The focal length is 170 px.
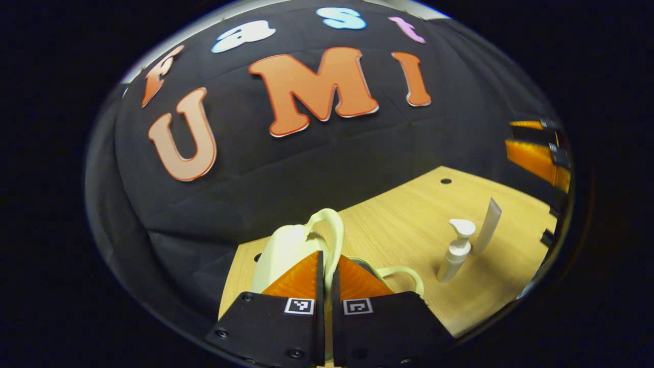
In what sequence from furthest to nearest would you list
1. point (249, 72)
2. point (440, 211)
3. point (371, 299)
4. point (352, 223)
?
1. point (352, 223)
2. point (440, 211)
3. point (249, 72)
4. point (371, 299)

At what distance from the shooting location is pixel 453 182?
462 millimetres

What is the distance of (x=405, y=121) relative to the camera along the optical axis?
0.494 meters

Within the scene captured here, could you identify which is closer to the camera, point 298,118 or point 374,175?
point 298,118

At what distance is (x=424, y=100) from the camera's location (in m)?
0.464

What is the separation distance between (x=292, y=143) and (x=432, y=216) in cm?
44.8

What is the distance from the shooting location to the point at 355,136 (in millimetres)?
472

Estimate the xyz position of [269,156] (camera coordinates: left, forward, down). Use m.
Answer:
(0.162, 0.426, -0.093)

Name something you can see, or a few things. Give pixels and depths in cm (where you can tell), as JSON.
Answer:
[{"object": "suitcase", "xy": [278, 253]}, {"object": "white tube", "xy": [488, 226]}, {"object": "wooden table", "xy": [408, 225], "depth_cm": 37.3}, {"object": "white pump bottle", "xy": [456, 251]}]

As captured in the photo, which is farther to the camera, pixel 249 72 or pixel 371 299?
pixel 249 72

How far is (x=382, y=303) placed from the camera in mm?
56

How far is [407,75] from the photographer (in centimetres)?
39.9

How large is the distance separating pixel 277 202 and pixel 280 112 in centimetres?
31.0

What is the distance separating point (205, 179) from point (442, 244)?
658 mm

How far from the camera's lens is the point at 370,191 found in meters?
0.594

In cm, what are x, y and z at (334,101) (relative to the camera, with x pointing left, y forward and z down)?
(-2.1, 39.8, -26.8)

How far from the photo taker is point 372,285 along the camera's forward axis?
80mm

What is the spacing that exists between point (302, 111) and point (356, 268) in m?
0.422
